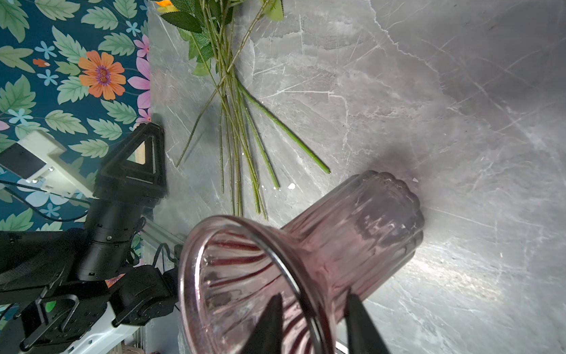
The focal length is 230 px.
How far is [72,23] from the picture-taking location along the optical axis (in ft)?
1.85

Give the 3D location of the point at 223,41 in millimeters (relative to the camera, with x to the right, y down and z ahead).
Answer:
(-97, -213, 401)

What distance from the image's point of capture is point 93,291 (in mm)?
335

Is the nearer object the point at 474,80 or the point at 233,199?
the point at 474,80

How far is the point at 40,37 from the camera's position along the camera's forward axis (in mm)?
539

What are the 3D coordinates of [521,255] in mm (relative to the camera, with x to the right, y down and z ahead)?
(219, 68, 185)

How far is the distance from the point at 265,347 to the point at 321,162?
26.4cm

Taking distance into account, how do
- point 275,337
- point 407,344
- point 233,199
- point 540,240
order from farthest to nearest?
point 233,199, point 407,344, point 540,240, point 275,337

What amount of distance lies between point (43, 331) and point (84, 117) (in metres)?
0.48

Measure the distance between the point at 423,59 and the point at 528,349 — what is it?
279 millimetres

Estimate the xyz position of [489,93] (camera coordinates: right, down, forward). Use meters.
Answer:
(0.192, -0.073, 0.192)

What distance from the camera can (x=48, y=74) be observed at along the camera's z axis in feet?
1.84

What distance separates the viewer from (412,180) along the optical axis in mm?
241

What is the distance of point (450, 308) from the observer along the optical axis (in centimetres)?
22.5

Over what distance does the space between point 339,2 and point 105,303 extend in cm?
48.9

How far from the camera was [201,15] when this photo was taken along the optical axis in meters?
0.38

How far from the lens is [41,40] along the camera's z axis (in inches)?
21.34

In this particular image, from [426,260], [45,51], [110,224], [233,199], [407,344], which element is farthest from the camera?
[45,51]

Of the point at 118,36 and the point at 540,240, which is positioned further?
the point at 118,36

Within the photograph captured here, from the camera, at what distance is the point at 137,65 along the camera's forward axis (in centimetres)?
66.5

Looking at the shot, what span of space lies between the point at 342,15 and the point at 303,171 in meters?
0.19

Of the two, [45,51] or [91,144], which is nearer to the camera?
[45,51]

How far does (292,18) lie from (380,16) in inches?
5.11
